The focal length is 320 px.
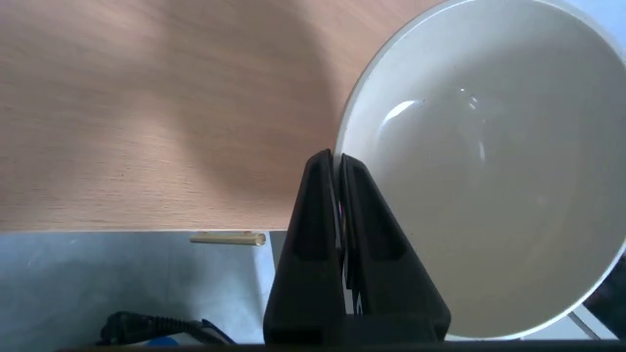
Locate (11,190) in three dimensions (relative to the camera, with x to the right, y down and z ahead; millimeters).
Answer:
(-95, 3, 98)

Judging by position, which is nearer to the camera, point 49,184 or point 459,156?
point 49,184

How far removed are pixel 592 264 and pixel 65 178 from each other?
217 mm

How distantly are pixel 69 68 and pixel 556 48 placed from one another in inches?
7.73

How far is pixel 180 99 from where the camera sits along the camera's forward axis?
14.0 cm

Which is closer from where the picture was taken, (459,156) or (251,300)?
(459,156)

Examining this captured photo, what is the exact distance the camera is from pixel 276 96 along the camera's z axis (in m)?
0.18

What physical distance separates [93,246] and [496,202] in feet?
2.92

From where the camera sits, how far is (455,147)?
169 mm

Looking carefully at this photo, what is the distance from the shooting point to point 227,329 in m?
1.02

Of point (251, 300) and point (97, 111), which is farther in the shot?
point (251, 300)

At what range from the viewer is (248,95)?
0.17m

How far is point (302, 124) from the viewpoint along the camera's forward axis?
0.619ft

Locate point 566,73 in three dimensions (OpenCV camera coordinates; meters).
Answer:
(0.115, -0.049, 0.142)

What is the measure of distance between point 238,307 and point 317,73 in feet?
3.33

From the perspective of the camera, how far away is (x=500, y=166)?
167 millimetres

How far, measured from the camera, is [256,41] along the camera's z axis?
0.569ft

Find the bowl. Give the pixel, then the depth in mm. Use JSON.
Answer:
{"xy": [480, 176], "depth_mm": 170}
